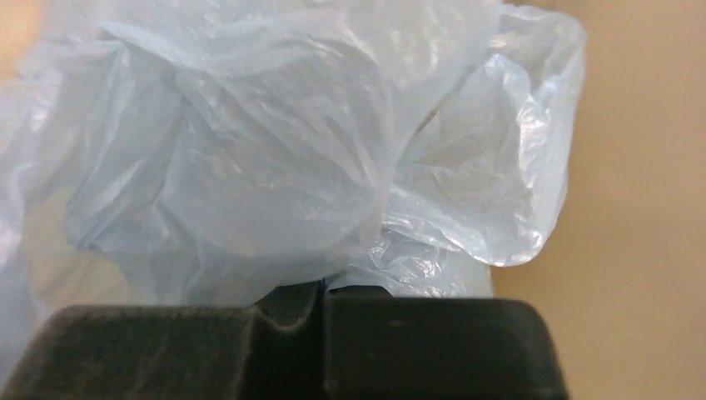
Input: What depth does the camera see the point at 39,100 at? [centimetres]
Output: ~16.5 centimetres
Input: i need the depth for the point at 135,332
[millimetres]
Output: ~32 millimetres
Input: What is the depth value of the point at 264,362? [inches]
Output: ~1.5 inches
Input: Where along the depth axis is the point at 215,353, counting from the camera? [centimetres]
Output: ~3.1 centimetres
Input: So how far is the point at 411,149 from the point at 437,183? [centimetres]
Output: ~1.7 centimetres
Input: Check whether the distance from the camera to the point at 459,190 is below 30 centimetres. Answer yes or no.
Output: yes
